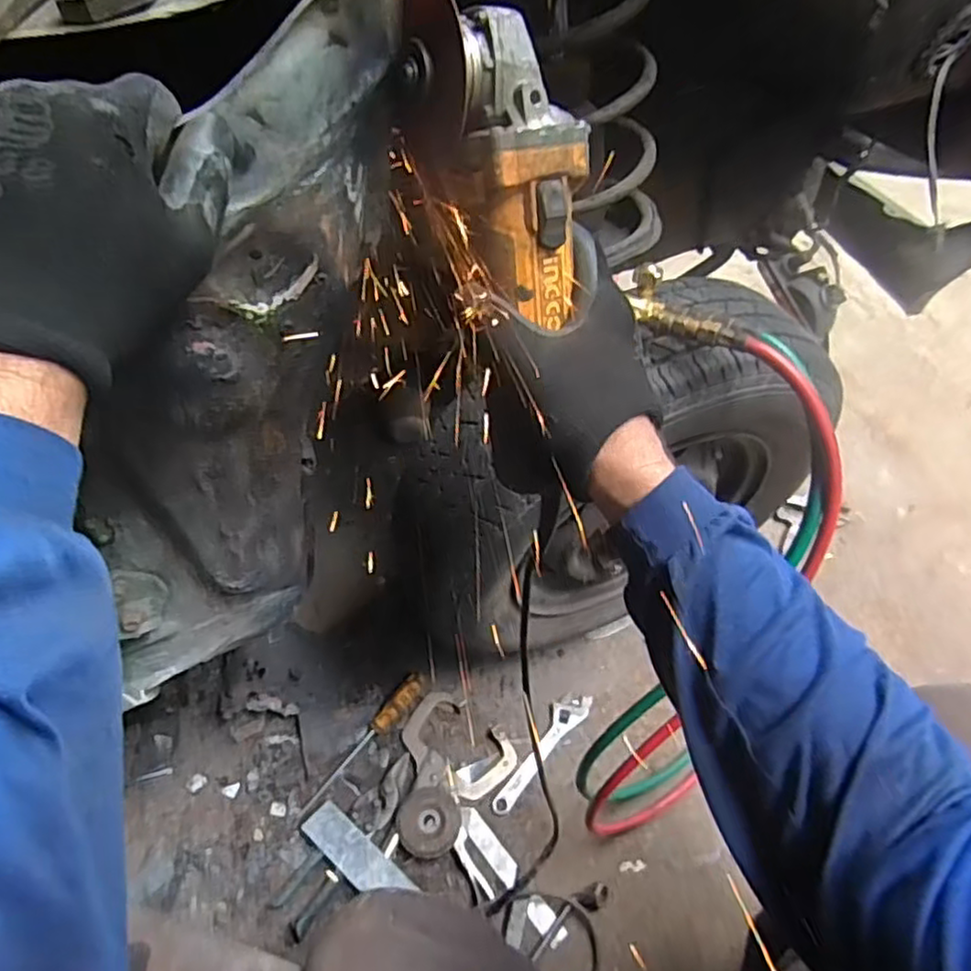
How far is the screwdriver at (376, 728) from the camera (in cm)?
95.3
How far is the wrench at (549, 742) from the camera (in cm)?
94.7
